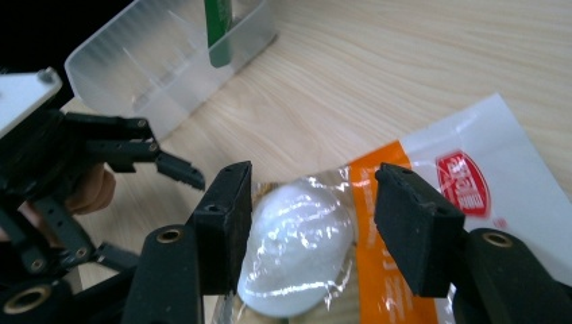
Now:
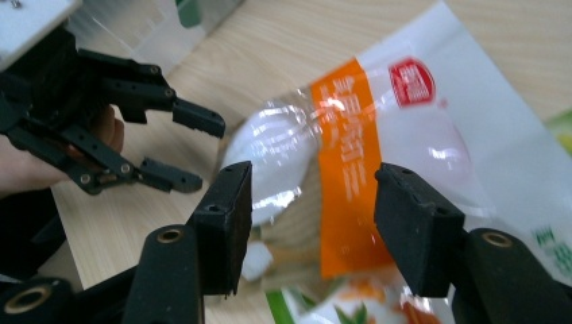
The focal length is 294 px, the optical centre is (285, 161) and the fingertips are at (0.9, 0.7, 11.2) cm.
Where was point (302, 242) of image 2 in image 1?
out of view
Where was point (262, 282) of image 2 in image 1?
out of view
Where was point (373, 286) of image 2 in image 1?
out of view
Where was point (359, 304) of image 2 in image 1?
out of view
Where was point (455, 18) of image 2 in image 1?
[513, 118]
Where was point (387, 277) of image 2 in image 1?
out of view
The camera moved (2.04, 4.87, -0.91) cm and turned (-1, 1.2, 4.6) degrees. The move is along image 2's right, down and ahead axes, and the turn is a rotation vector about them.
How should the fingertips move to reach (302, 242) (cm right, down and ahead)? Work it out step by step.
In image 1: out of view, so can't triangulate
Depth by eye ≈ 14.8 cm
Right of the camera = (x − centre x) × depth ÷ focal length = (302 − 285) × 14.8 ÷ 294 = 0.9 cm
Down from the camera = (y − centre y) × depth ÷ focal length = (242 − 161) × 14.8 ÷ 294 = 4.1 cm
From the fingertips = (right, down, depth) − fingertips = (0.9, 4.1, 14.8) − (0.9, 0.7, 11.2) = (0.0, 3.4, 3.6) cm
Between the fingers? no
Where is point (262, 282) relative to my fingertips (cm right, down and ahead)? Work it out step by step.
In image 1: out of view, so can't triangulate
Depth by eye ≈ 15.3 cm
Right of the camera = (x − centre x) × depth ÷ focal length = (262 − 285) × 15.3 ÷ 294 = -1.2 cm
Down from the camera = (y − centre y) × depth ÷ focal length = (282 − 161) × 15.3 ÷ 294 = 6.3 cm
From the fingertips = (right, down, depth) − fingertips = (-1.2, 6.3, 15.3) − (0.9, 0.7, 11.2) = (-2.1, 5.6, 4.1) cm
Between the fingers? no
